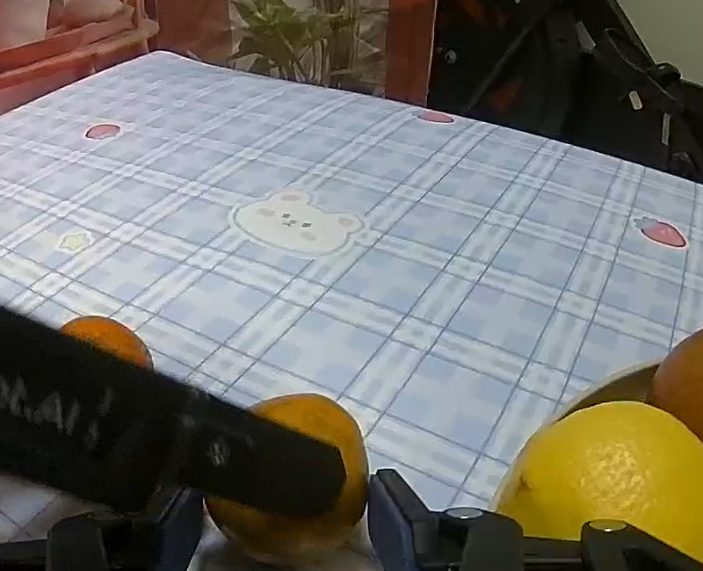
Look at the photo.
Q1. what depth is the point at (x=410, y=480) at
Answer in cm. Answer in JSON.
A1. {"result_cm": 18.7}

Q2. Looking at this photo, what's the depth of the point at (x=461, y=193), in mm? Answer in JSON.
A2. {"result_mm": 332}

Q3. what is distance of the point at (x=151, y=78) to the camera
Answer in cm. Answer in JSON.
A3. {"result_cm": 50.3}

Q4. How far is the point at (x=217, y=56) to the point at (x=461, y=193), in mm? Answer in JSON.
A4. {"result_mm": 726}

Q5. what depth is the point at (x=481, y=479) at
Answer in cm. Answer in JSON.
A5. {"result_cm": 18.7}

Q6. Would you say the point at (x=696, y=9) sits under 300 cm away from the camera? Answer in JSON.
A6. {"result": true}

